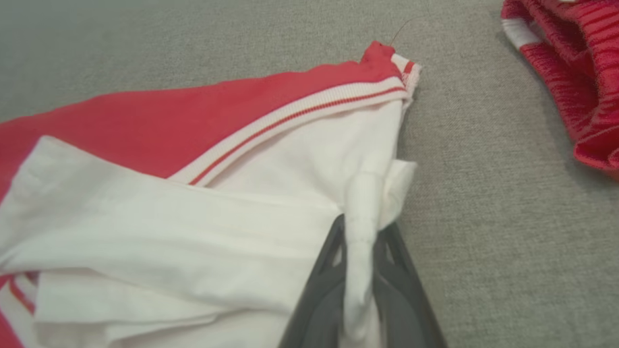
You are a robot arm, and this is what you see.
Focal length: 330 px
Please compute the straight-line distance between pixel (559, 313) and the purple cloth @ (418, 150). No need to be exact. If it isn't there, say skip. skip
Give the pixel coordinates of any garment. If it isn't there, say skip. (195, 117)
